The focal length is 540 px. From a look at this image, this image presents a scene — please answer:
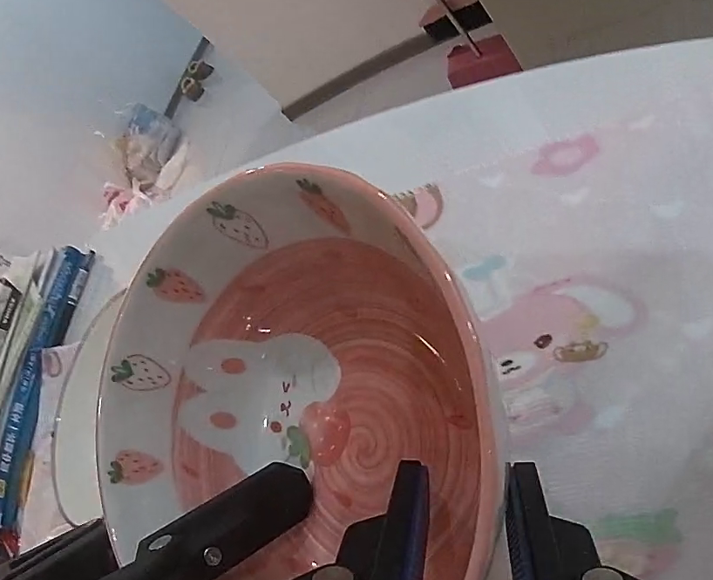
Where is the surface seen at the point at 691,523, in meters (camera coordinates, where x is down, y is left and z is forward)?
(0.062, -0.087, 0.112)

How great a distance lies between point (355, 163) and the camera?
27.6 cm

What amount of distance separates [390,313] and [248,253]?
0.134 feet

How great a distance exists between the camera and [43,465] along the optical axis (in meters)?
0.399

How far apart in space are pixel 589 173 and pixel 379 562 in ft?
0.522

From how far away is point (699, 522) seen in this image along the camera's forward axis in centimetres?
11.1

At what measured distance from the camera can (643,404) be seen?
0.446 ft

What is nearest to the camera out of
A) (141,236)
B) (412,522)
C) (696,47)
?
(412,522)

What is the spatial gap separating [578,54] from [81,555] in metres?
1.195

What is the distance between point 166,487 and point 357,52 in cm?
170.3

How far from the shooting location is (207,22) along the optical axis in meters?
1.577

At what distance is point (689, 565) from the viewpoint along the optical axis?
0.351 ft

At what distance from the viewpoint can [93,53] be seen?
8.453 feet

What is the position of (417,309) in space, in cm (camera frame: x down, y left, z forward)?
(0.5, -1.5, 13.1)

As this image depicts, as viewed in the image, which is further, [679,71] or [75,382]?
[75,382]

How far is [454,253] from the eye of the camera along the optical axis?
0.206 meters

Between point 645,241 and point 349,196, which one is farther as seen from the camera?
point 645,241

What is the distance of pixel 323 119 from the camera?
1.794 m

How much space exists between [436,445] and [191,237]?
83mm

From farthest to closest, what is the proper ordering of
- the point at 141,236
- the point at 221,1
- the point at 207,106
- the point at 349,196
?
1. the point at 207,106
2. the point at 221,1
3. the point at 141,236
4. the point at 349,196

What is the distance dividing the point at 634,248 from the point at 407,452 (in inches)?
3.92

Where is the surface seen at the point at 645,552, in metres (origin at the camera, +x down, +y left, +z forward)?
(0.071, -0.076, 0.116)
